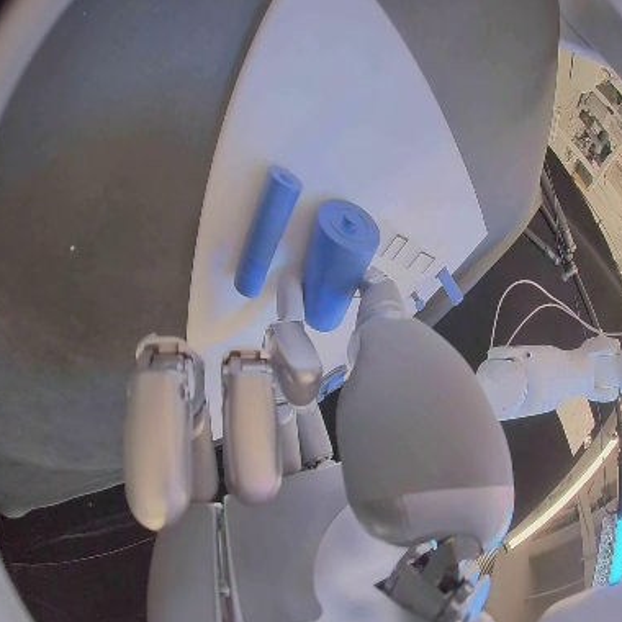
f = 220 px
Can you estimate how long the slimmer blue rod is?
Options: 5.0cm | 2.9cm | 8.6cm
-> 5.0cm
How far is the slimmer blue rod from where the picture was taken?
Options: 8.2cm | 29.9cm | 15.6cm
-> 8.2cm
